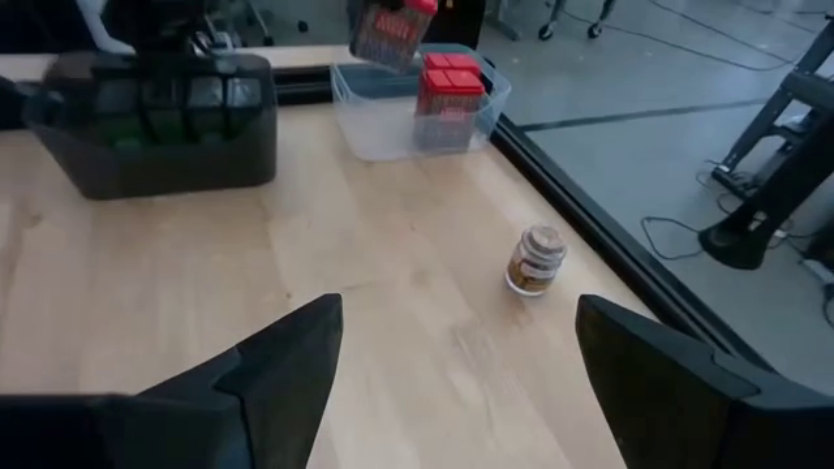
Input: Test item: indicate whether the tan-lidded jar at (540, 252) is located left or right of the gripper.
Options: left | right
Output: right
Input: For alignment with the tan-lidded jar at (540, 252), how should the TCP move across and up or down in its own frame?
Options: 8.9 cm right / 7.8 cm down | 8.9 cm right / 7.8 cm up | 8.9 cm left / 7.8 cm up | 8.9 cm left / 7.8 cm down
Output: 8.9 cm right / 7.8 cm down
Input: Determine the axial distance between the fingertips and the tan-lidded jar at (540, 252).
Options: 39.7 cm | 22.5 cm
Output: 22.5 cm
